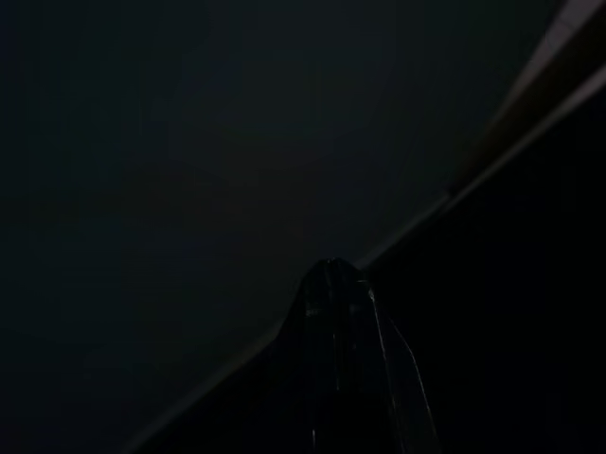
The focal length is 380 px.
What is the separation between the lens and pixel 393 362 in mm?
74

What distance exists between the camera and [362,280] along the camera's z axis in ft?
0.307

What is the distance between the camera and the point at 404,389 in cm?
7.1
